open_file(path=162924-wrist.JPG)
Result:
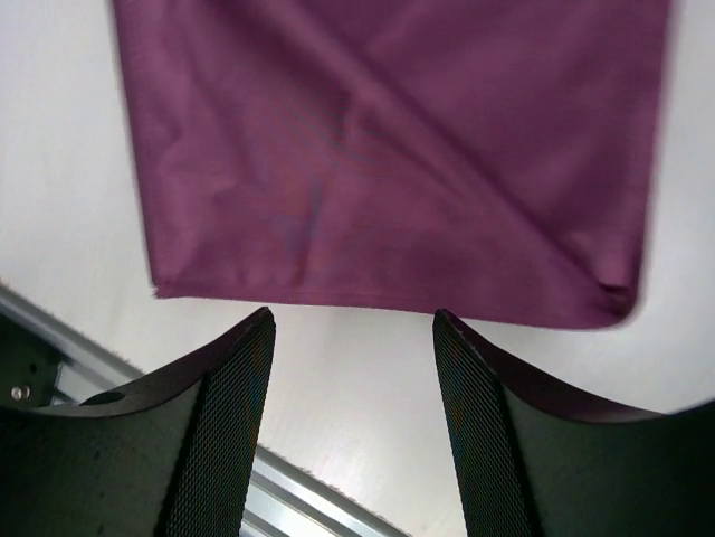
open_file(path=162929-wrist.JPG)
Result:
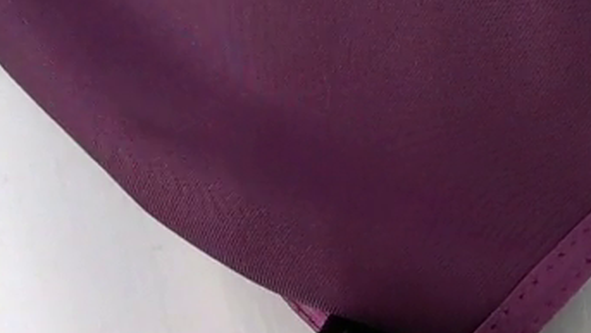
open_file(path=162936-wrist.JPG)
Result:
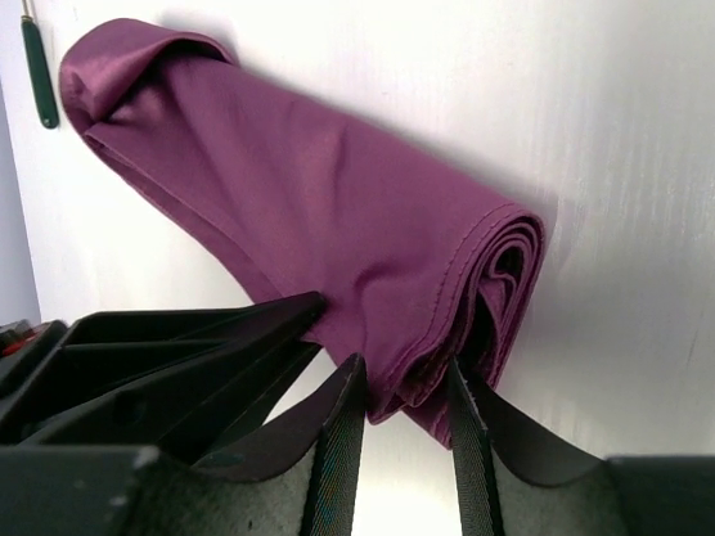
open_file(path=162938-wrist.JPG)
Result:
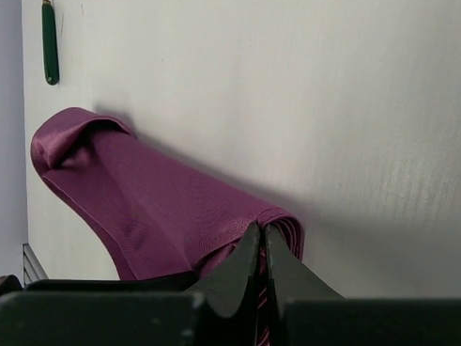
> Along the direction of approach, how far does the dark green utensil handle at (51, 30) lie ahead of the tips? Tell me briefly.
27.3 cm in the pointing direction.
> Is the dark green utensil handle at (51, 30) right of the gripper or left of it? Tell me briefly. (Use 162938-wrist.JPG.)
The dark green utensil handle at (51, 30)? left.
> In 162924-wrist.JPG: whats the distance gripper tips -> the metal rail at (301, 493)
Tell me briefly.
The metal rail at (301, 493) is 16.2 cm away.
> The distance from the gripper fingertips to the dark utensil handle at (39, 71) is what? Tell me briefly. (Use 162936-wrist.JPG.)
Close to 44.9 cm.
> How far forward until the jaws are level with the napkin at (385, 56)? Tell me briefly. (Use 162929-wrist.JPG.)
It's 3.1 cm.
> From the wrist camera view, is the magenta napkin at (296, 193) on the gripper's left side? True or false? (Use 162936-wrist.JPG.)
True.
